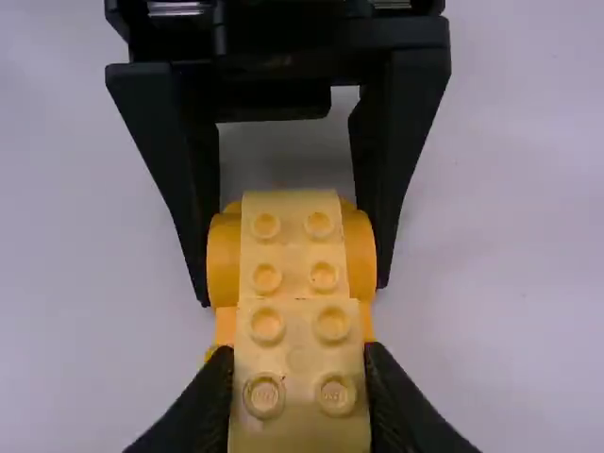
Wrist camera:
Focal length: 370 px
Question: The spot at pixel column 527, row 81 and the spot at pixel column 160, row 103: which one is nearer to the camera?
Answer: the spot at pixel column 160, row 103

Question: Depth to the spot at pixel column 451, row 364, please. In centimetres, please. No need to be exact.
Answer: 14 cm

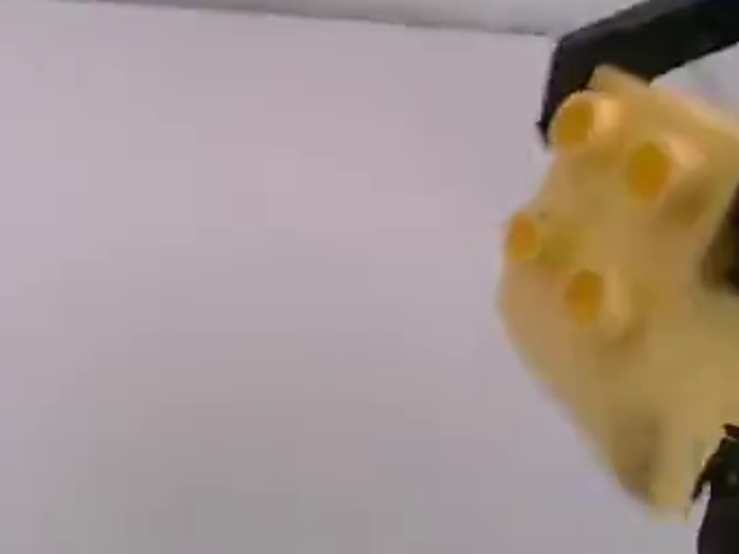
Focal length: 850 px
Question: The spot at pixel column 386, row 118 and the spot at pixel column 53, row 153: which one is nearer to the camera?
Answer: the spot at pixel column 53, row 153

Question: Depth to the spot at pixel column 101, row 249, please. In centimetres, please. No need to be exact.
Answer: 35 cm

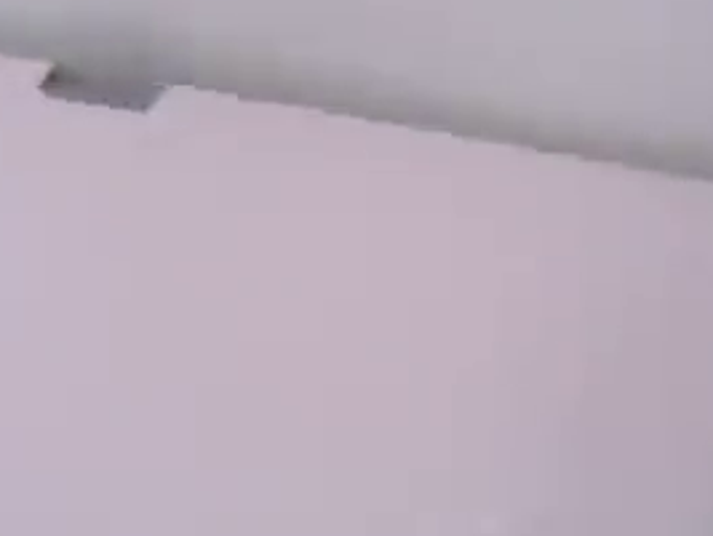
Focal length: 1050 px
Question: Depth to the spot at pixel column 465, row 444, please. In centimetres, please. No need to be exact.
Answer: 43 cm

